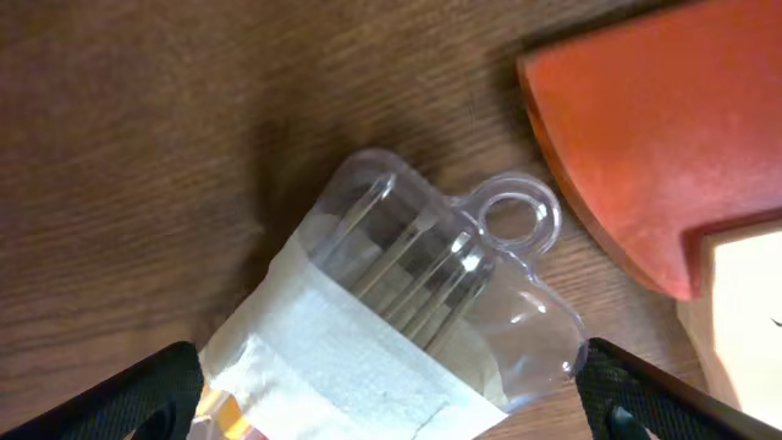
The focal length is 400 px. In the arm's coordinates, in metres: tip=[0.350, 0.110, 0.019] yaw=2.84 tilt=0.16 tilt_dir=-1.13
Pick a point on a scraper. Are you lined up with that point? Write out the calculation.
Scraper: pixel (661, 135)
Where the gripper would land: (388, 361)
Error right in the image ≈ 0.061 m
Error up in the image ≈ 0.053 m
Image right, in the arm's axes = (cos(yaw), sin(yaw)) = (cos(2.84), sin(2.84)) = (-0.955, 0.297)
Image up, in the arm's axes = (-sin(yaw), cos(yaw)) = (-0.297, -0.955)
Move = error right × image right + error up × image up = 0.061 × (-0.955, 0.297) + 0.053 × (-0.297, -0.955) = (-0.074, -0.032) m
Target = tip + move = (0.350, 0.110) + (-0.074, -0.032) = (0.276, 0.078) m
Length of the move = √((-0.074)² + (-0.032)²) = 0.081 m
Lined up (within 0.02 m)? 0.081 ≥ 0.02, so no
